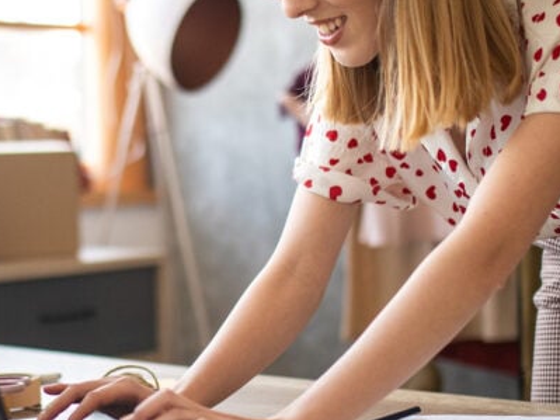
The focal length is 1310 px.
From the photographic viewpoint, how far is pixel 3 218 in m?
3.00

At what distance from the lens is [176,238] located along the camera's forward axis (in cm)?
464

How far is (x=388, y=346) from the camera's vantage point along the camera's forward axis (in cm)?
113

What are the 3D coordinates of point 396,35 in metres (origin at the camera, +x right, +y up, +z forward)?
(0.11, 0.17, 1.28)

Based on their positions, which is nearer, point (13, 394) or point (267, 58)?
point (13, 394)

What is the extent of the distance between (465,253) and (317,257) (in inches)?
12.2

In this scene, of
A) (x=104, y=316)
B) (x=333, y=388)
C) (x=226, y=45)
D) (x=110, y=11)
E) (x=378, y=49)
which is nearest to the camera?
(x=333, y=388)

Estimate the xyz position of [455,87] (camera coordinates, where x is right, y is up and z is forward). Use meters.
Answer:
(0.16, 0.11, 1.23)

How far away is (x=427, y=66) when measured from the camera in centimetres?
125

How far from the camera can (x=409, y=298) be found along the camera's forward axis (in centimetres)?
115

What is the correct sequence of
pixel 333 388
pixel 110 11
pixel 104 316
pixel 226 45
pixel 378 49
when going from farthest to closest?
pixel 110 11 → pixel 226 45 → pixel 104 316 → pixel 378 49 → pixel 333 388

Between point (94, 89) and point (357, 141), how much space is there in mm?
3249

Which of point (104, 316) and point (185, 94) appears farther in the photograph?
point (185, 94)

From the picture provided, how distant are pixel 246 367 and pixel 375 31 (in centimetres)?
37

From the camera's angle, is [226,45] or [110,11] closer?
[226,45]

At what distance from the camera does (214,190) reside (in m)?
4.55

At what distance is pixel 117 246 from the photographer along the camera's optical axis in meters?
4.44

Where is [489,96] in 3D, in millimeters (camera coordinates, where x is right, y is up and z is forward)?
(191, 106, 1244)

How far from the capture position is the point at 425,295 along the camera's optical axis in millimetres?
1143

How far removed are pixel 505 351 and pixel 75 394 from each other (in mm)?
2273

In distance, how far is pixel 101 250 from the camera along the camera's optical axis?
341cm

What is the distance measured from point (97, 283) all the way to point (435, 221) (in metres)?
0.85

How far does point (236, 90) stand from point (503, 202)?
131 inches
